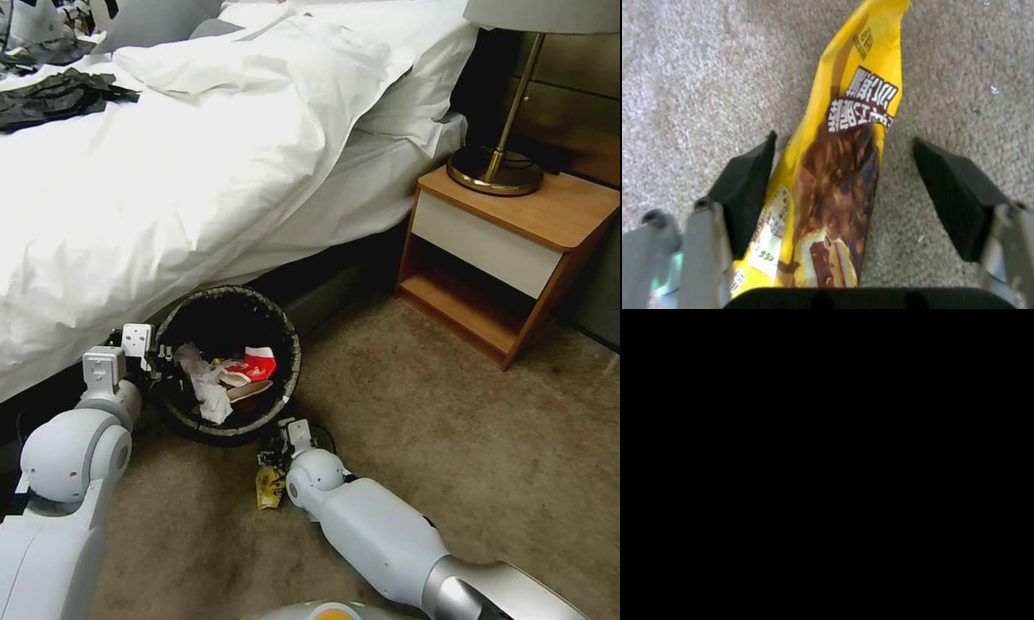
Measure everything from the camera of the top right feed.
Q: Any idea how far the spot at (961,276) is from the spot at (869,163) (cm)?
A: about 7.4 cm
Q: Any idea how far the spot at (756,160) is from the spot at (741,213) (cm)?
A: about 2.4 cm
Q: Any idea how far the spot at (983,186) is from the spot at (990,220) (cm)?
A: about 1.3 cm
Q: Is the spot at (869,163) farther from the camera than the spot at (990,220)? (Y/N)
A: Y
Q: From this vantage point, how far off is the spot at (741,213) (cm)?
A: about 9.1 cm
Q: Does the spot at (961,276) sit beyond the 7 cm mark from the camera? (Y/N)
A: Y
